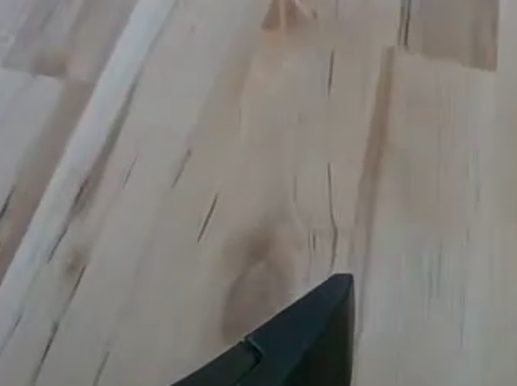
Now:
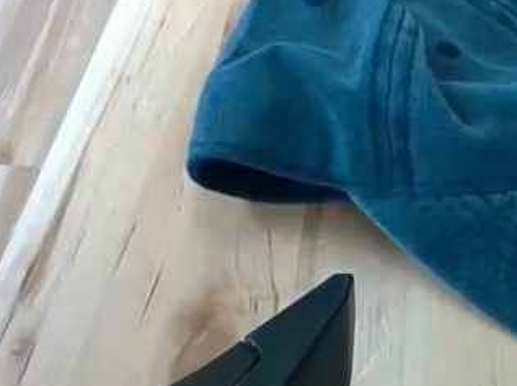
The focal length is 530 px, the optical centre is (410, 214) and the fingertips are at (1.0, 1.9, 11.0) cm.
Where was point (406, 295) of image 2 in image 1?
[469, 240]
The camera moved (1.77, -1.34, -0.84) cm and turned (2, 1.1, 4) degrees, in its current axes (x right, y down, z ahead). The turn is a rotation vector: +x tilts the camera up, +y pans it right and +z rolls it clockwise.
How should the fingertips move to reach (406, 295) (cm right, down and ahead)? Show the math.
In image 1: (469, 240)
Lens distortion: small
With the camera's turn undone = (469, 240) rotated by (-2, -1.1, -4) degrees = (461, 255)
Parallax in x = 461 - 406 = 55 px
Pixels from centre = 461 - 410 = 51 px
Depth = (focal length * move right - pixels from centre * move ahead) / parallax = (530 * 1.77 - 51 * (-0.84)) / 55 = (938.1 - (-42.84)) / 55 = 980.94 / 55 = 17.8 cm
Right of the camera = (x - centre x) * depth / focal length = (406 - 410) * 17.8 / 530 = -0.1 cm
Down from the camera = (y - centre y) * depth / focal length = (295 - 214) * 17.8 / 530 = 2.7 cm
From the fingertips = (right, down, depth) - fingertips = (-0.1, 2.7, 17.8) - (1.0, 1.9, 11.0) = (-1.1, 0.8, 6.8) cm
If I closed now, would that point be between the fingertips? no
